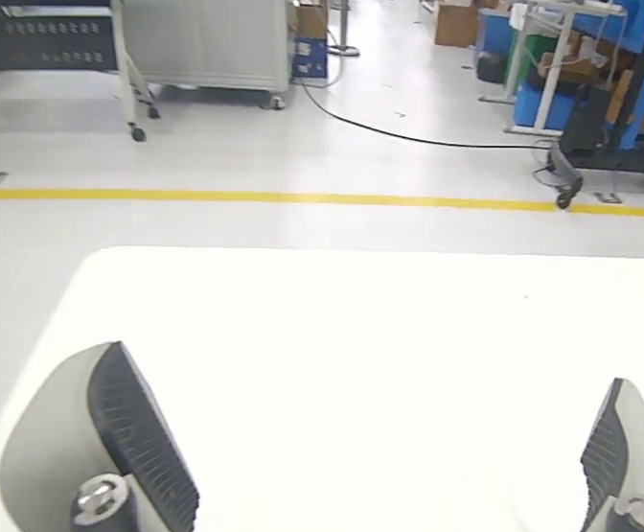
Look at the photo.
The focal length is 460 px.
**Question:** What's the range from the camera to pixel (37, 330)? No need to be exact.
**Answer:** The camera sees pixel (37, 330) at a depth of 1.3 m.

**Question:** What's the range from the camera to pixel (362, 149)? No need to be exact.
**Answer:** The camera sees pixel (362, 149) at a depth of 2.5 m.

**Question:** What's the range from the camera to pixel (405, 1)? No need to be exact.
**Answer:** The camera sees pixel (405, 1) at a depth of 6.2 m.

